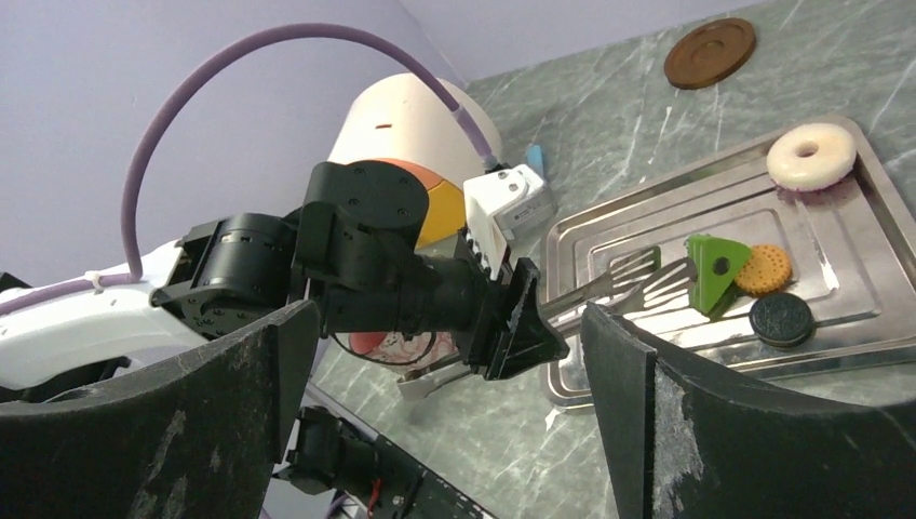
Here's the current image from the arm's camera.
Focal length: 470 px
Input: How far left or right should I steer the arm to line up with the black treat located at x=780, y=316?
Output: right 27.4 cm
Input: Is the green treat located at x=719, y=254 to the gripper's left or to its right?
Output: right
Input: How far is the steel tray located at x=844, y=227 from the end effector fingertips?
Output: 43.3 cm
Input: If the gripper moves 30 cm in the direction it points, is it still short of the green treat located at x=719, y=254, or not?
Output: no
